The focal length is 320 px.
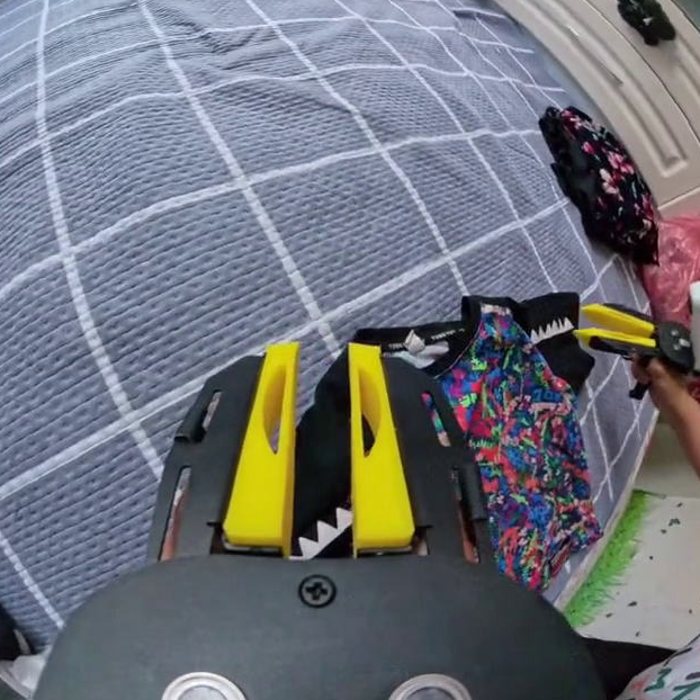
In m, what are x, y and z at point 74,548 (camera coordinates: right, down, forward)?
(-0.210, 0.158, 0.155)

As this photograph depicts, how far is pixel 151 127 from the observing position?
0.746 feet

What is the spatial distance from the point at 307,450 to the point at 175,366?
0.400 feet

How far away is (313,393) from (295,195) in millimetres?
187

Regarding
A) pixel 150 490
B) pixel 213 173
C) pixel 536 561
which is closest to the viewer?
pixel 150 490

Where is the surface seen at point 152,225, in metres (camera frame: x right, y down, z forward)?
(-0.164, -0.105, 0.220)

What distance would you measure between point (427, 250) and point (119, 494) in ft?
1.194

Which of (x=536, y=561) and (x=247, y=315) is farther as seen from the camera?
(x=536, y=561)

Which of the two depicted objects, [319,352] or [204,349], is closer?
[204,349]

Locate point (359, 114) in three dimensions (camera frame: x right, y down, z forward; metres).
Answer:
(0.017, -0.289, 0.326)

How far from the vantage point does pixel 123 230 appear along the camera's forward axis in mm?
209

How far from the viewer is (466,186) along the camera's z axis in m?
0.369

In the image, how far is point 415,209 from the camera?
1.081 feet

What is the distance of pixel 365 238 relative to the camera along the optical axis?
0.995ft

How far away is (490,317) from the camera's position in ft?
1.031

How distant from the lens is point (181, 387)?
0.215 metres

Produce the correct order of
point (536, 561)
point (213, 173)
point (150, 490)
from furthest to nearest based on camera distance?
point (536, 561), point (213, 173), point (150, 490)

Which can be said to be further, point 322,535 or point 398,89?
point 398,89

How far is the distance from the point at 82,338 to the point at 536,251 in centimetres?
53.8

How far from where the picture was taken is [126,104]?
21.7cm

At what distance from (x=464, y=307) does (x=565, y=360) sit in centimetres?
19.6

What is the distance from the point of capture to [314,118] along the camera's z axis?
30.6cm

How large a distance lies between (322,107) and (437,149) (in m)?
0.157
